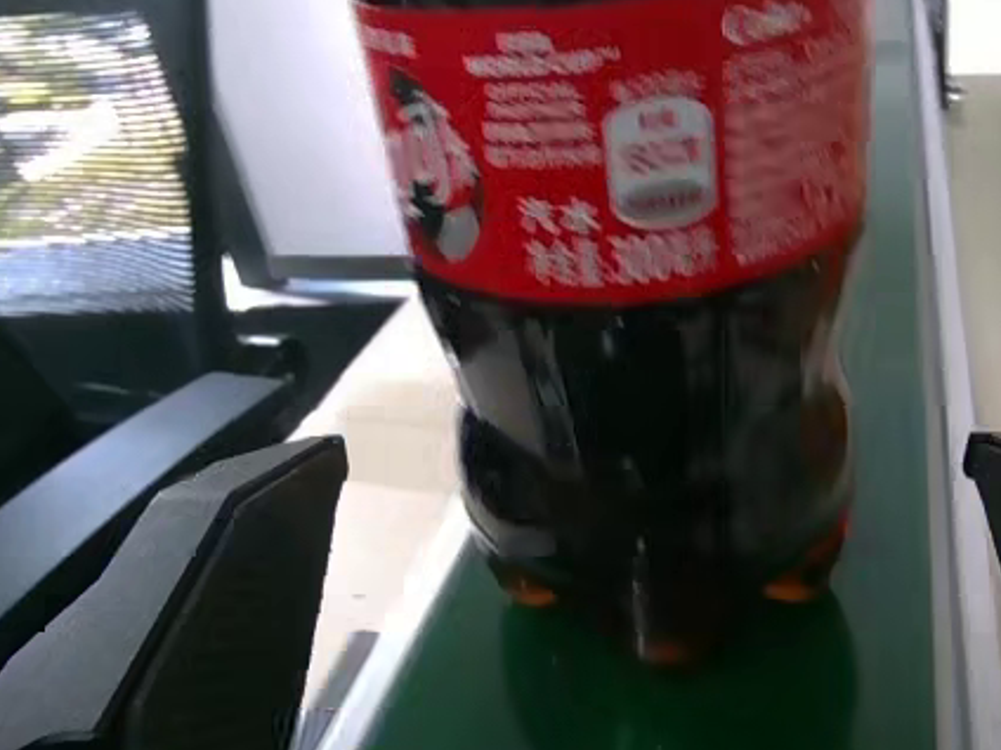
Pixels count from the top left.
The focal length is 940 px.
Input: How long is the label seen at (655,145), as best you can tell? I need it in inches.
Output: Around 2.2 in
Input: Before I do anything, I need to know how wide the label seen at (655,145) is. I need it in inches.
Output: Around 1.3 in
